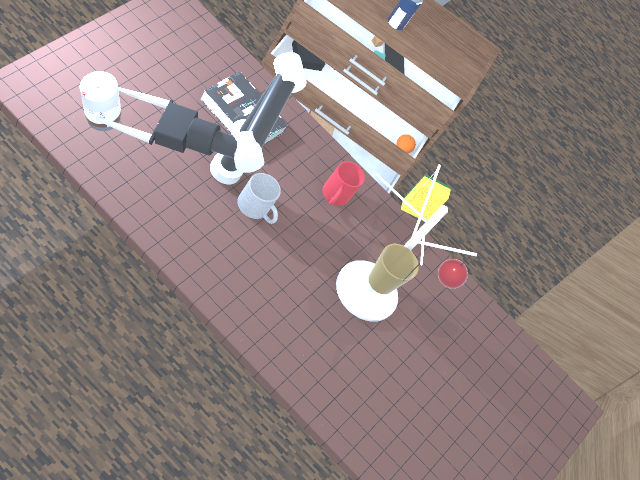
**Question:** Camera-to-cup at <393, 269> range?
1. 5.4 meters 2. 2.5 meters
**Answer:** 2

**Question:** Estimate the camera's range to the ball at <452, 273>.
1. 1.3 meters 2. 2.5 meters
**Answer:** 2

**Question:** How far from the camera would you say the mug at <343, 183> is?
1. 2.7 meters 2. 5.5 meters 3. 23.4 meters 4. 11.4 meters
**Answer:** 1

